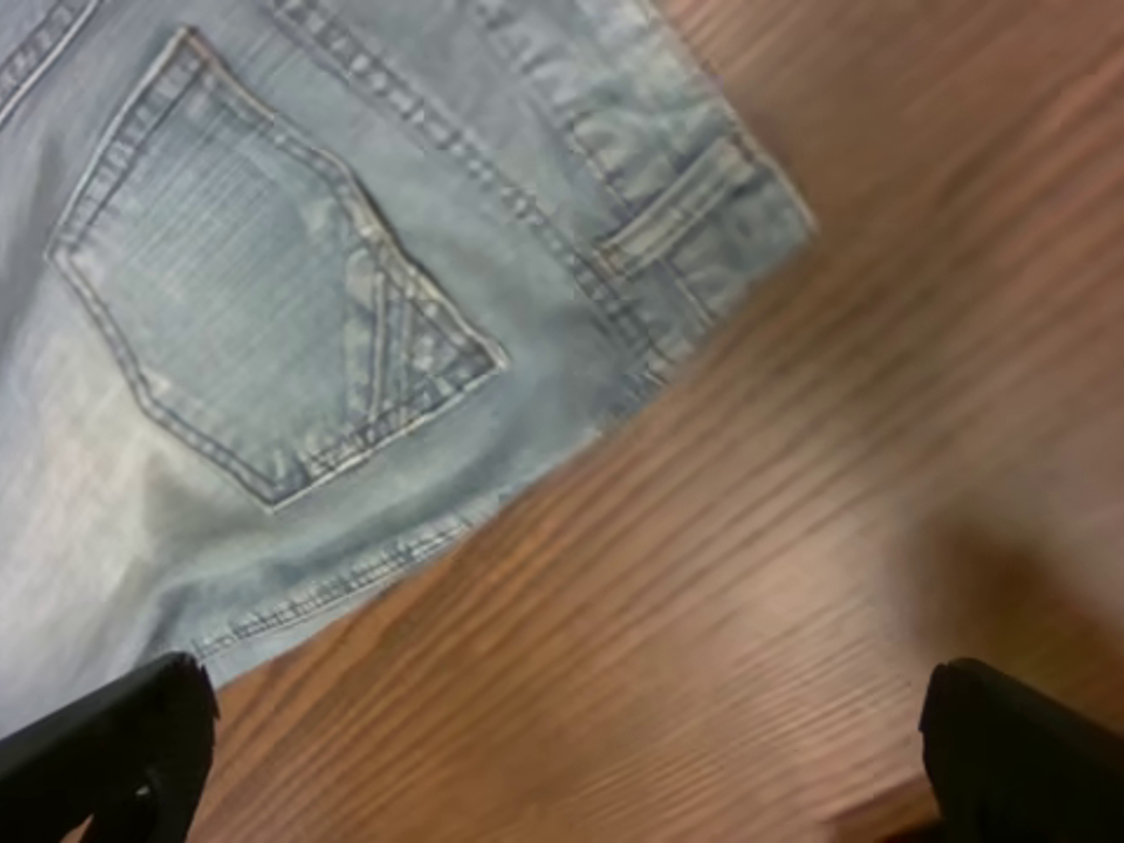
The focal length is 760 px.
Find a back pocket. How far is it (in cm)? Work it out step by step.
Location: (258, 296)
Edges: (118, 134), (378, 448)
Size in the image = sqrt((378 - 118)^2 + (448 - 134)^2) = 408 px
Real size: about 13.5 cm
Distance = focal length * real size / size in the image = 760 * 13.5 / 408 = 25.1 cm
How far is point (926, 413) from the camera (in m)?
0.238
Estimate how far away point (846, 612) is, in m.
0.267
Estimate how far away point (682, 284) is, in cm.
22.0
